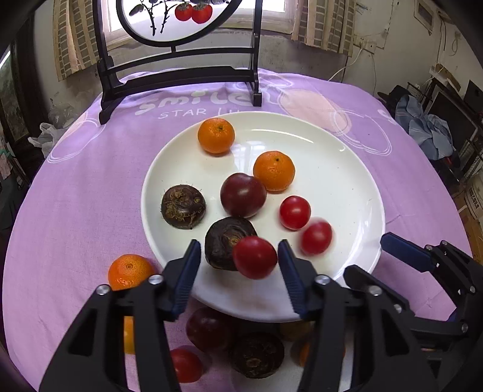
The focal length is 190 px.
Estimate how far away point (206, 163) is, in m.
0.222
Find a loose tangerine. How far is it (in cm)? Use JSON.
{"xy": [130, 270], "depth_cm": 12.2}
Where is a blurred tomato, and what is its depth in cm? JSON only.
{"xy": [255, 256], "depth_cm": 11.1}
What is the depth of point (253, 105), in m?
0.332
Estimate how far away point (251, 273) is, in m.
0.113
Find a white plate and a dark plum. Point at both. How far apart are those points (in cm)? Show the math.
White plate: pixel (347, 180), depth ≈ 20.8 cm
Dark plum: pixel (243, 194), depth ≈ 15.5 cm
Difference across the image ≈ 13.6 cm
Depth difference = 20.8 − 15.5 = 5.3 cm
Straight-line distance = √(difference across the image² + depth difference²) = √(13.6² + 5.3²) = 14.6 cm
